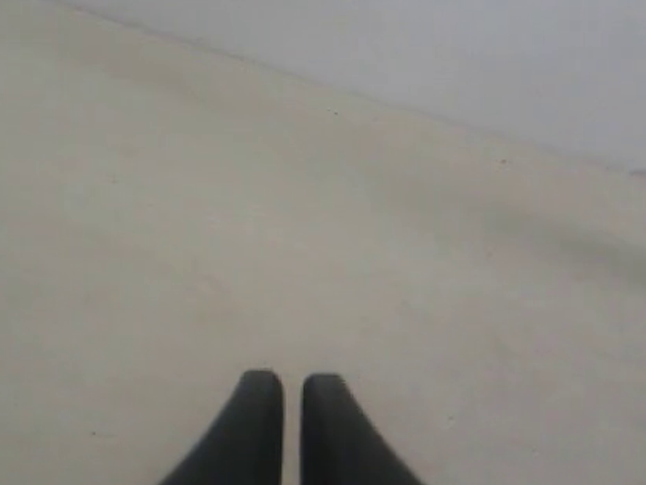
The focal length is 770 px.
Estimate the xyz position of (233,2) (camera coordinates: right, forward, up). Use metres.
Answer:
(-0.077, 0.664, 0.206)

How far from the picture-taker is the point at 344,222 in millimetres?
518

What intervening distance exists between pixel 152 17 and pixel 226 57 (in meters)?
0.071

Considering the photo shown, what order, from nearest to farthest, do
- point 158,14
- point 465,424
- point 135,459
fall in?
point 135,459 → point 465,424 → point 158,14

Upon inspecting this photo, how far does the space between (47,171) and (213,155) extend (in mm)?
118

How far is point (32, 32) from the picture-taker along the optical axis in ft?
2.011

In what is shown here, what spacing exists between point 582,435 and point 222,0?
0.458m

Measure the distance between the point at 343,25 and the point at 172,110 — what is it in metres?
0.183

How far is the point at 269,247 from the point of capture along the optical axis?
1.541ft

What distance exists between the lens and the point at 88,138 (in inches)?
20.09

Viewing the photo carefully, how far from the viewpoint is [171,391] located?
354 mm

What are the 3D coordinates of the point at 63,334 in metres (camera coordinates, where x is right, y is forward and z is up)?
(-0.123, 0.363, -0.043)

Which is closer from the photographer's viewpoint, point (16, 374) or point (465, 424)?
point (16, 374)

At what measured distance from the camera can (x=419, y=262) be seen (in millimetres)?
505

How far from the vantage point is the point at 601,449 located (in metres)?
0.406

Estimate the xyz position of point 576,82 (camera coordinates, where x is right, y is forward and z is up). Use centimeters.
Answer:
(22.3, 69.0, 14.1)

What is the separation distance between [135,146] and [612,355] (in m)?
0.336

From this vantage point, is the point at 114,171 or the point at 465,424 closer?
the point at 465,424

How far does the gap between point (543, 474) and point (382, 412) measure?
83 mm

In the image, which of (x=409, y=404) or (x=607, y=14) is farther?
(x=607, y=14)

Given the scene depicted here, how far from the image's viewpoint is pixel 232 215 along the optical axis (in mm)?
486

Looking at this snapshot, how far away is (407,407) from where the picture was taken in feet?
1.280

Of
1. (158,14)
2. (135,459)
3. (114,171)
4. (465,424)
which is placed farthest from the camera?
(158,14)
